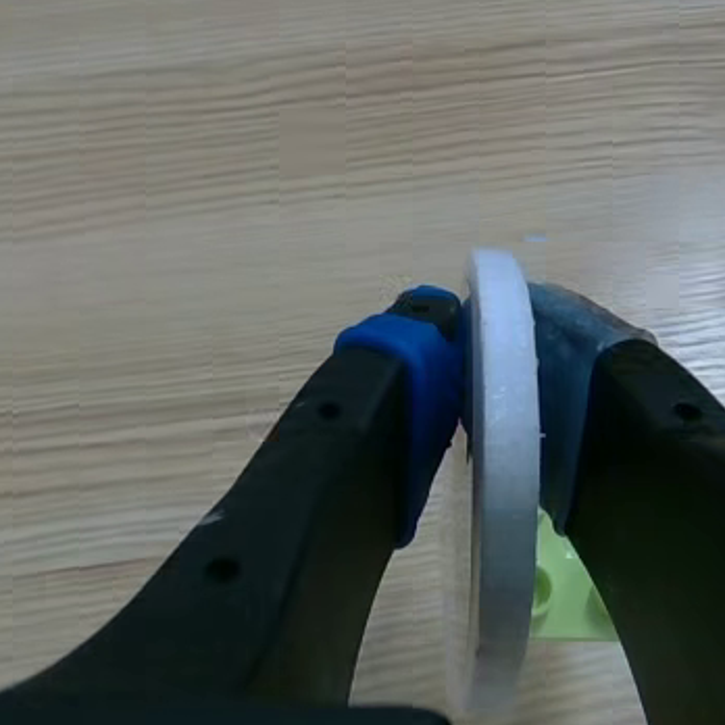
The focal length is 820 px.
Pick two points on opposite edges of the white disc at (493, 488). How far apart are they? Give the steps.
Actual size ≈ 7.5 cm
Endpoints: (481, 708), (506, 252)
Size in the image = √((506 - 481)² + (708 - 252)²) = 457 px
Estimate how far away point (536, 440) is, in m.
0.119
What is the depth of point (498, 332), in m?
0.128
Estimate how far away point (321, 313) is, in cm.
24.6
